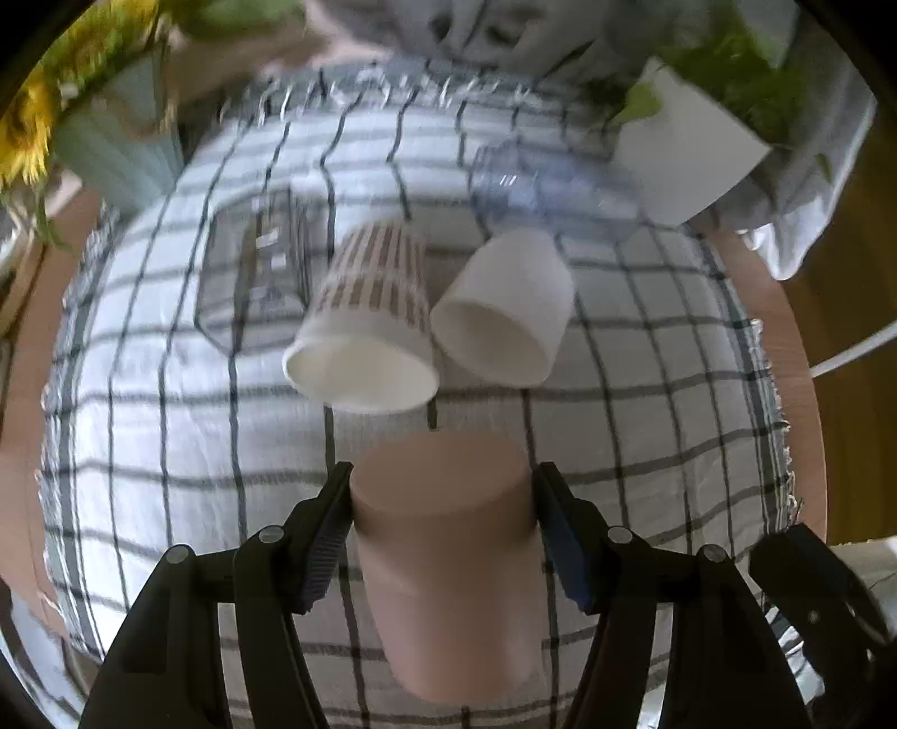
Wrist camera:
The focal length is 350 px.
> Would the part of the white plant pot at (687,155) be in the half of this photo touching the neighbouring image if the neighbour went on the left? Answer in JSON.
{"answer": "no"}
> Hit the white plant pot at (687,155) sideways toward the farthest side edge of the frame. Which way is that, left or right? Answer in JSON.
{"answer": "left"}
